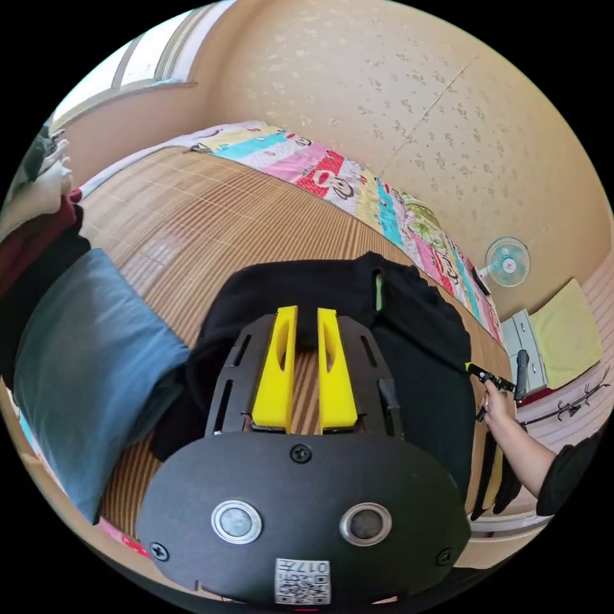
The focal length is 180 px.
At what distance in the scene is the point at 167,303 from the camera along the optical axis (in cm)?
17.8

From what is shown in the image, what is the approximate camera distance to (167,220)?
221 mm

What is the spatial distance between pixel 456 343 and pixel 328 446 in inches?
19.66

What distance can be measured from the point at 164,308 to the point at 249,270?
121 millimetres

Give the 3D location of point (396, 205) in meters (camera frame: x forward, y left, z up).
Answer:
(0.697, -0.406, 0.503)

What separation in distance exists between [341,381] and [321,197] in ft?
1.572

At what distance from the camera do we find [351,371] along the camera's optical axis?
80 mm

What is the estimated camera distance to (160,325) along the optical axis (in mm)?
146

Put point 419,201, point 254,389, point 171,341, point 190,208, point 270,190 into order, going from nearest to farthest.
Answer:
point 254,389
point 171,341
point 190,208
point 270,190
point 419,201

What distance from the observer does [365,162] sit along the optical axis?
753 millimetres

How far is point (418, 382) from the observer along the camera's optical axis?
0.908 feet

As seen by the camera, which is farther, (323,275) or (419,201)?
(419,201)

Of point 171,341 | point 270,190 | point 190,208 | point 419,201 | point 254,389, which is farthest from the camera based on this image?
point 419,201

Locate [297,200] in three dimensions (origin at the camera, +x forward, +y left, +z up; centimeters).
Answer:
(37.1, 2.8, 26.2)

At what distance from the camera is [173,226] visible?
22.1 cm

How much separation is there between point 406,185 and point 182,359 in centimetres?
120.2

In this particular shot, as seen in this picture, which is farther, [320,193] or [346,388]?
[320,193]

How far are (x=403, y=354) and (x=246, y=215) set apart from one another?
37.4 cm

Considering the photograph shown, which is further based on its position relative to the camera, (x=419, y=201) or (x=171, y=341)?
(x=419, y=201)

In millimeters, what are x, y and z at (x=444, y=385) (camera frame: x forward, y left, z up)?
(304, -291, -154)

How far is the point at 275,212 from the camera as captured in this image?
0.320 meters

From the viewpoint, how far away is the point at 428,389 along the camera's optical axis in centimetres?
28.0
